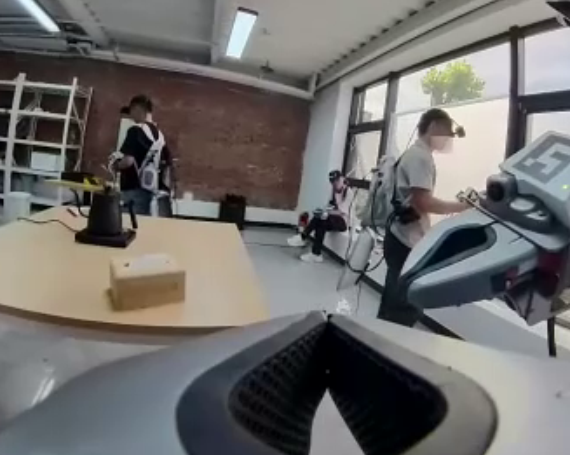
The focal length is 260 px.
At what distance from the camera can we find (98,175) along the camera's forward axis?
12.642 feet

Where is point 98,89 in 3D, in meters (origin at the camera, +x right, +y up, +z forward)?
(-3.069, 2.071, 3.493)

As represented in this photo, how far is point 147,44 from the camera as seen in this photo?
3480 mm

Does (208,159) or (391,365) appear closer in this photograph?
(391,365)

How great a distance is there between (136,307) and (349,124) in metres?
3.986

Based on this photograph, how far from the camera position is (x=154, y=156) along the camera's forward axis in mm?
2032

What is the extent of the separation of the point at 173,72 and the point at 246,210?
2670 millimetres

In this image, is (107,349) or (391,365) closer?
(391,365)

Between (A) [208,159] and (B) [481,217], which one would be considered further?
(A) [208,159]

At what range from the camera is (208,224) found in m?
1.449

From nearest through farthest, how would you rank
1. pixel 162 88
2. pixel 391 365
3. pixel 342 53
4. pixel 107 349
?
1. pixel 391 365
2. pixel 107 349
3. pixel 342 53
4. pixel 162 88

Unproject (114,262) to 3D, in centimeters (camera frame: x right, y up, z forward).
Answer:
(-41.2, -9.2, 59.8)

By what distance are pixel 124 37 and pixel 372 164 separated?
4.304 m

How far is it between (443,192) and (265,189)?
319.0 centimetres

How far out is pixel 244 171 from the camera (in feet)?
15.060

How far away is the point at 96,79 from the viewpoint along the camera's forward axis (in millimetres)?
3435

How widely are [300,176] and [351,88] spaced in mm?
1891

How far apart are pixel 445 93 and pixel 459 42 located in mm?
536

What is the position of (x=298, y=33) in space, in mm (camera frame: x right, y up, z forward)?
(113, 2478, 2838)

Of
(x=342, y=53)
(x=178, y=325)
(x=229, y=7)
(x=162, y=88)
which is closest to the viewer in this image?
(x=178, y=325)

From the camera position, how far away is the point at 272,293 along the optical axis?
243.5 cm

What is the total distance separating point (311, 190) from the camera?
14.760ft

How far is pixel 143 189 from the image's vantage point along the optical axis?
2.057 meters
